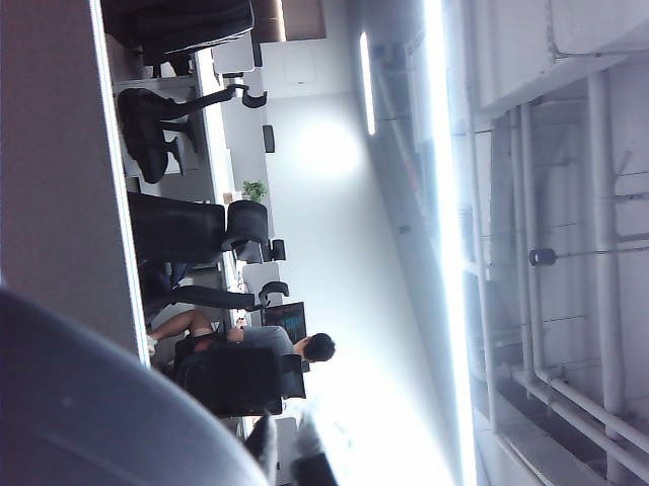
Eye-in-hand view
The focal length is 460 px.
which one is more distant the point at <599, 374> or the point at <232, 387>

point at <599, 374>

Give the depth of the point at <242, 112> relative to the camera. (Unit: m)

4.34

Say the depth of the point at <323, 181>. (Unit: m)

5.35

The point at <372, 69> — depth? (Unit: m)

5.73

How much depth separates the point at <600, 415> from the point at <477, 99>? (Unit: m)

0.70

